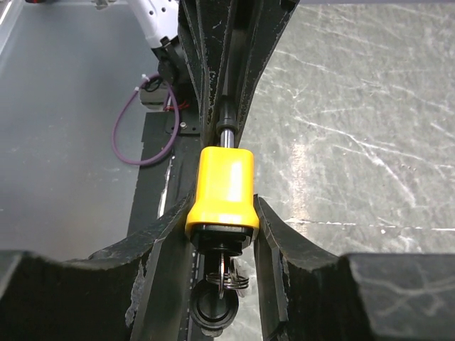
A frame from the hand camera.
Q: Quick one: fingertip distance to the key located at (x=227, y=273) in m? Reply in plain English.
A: Distance from the fingertips to the key located at (x=227, y=273): 0.045 m.
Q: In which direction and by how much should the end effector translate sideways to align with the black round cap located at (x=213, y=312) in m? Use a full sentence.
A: The lateral offset of the black round cap located at (x=213, y=312) from the gripper fingertips is 0.002 m to the left.
